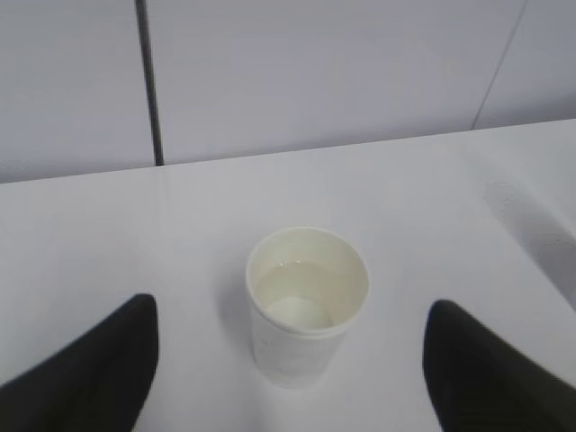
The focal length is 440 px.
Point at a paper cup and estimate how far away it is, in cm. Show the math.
Pixel: (307, 276)
Endpoints: (301, 228), (317, 378)
Apparent span = sqrt((317 - 301)**2 + (378 - 228)**2) = 151 px
Physical span ~ 9.8 cm
Depth = focal length * physical span / apparent span = 440 * 9.8 / 151 = 28.6 cm
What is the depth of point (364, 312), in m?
0.345
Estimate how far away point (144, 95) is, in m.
0.396
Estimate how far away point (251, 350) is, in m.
0.313
